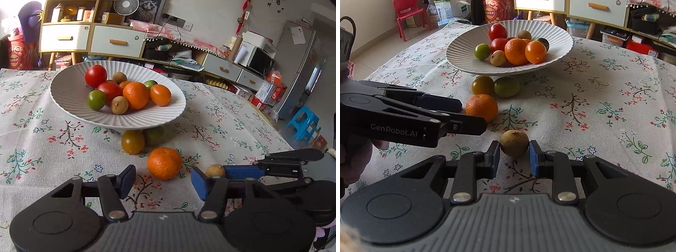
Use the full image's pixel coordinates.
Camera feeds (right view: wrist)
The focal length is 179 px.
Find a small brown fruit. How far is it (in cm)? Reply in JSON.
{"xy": [514, 143], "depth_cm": 14.1}
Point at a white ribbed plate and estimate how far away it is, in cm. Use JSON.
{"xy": [462, 56], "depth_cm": 28.0}
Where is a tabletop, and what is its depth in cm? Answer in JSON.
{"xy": [623, 89], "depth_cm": 22.6}
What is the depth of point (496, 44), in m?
0.280
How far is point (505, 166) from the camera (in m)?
0.160
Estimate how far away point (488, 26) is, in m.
0.347
